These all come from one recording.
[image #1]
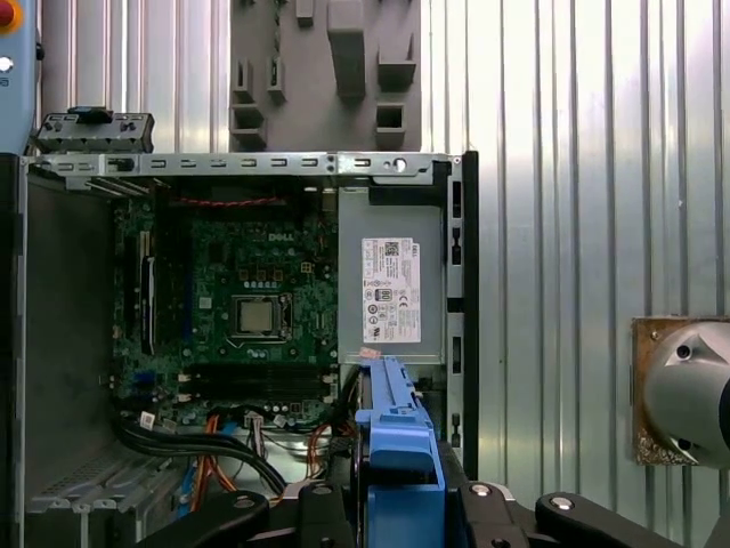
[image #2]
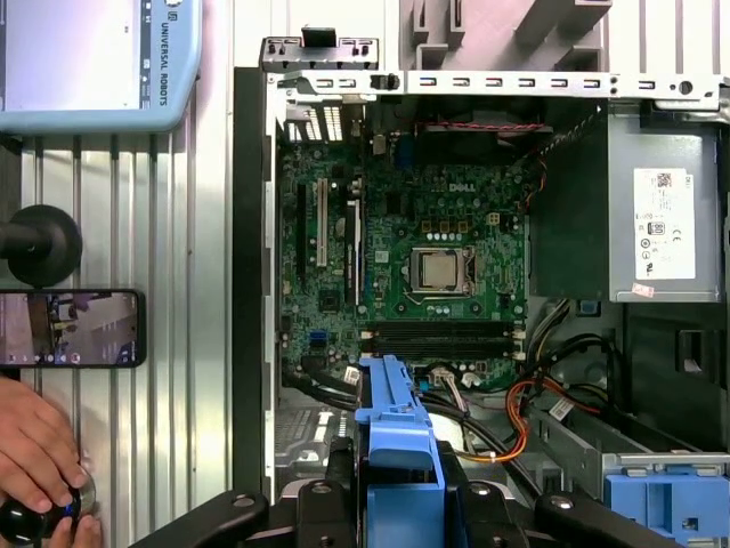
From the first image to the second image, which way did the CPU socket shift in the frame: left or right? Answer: Right
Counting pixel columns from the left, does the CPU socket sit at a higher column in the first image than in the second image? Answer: No
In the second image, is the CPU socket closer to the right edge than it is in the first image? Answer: Yes
